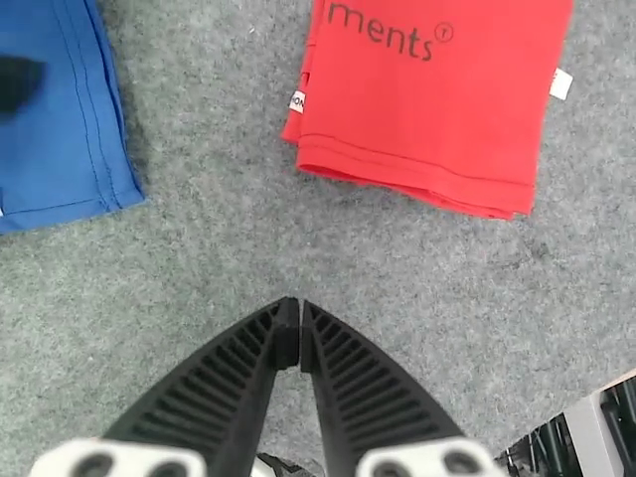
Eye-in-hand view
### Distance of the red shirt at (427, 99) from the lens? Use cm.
~25.8 centimetres.

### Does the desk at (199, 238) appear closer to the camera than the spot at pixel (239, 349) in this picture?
No.

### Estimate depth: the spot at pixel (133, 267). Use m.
~0.253 metres.

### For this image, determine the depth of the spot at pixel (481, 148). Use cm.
~26.5 centimetres.

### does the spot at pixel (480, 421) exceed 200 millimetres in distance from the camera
Yes.

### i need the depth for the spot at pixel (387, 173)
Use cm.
~24.3 centimetres.

